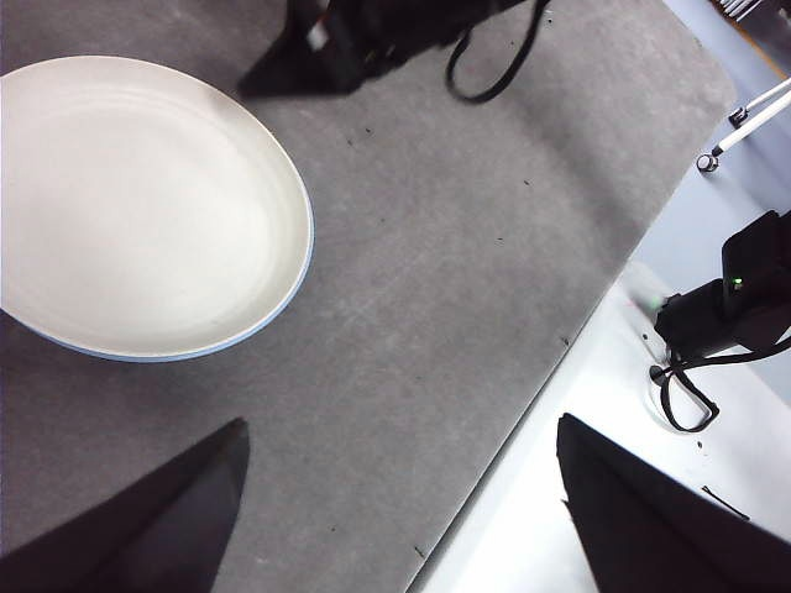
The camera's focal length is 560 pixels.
Relative to my gripper, is the white plate located at (137,204) on the left or the right? Left.
how far forward along the approach axis is the white plate located at (137,204) relative to the finger tips 22.8 cm.
